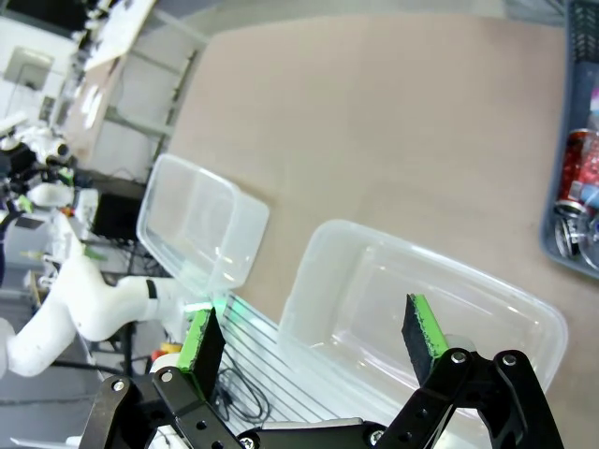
- need distance point (x=30, y=391) to the red can at (x=577, y=166)
- 411.2cm.
- need distance point (x=358, y=272) to point (x=393, y=121)
- 23.9cm.
- need distance point (x=370, y=123) to point (x=118, y=206)
- 160.5cm.
- need distance point (x=75, y=109) to point (x=328, y=117)
- 224.2cm.
- The red can at (x=577, y=166) and point (x=358, y=272): which is further from the camera?
- Point (x=358, y=272).
- What's the range from the camera to point (x=370, y=123)?
- 51.7cm.
- From this vantage point, how far off is point (x=75, y=109)?
- 193.9cm.
- Where along the depth axis is point (x=393, y=121), counting from the camera?
- 49.3cm.
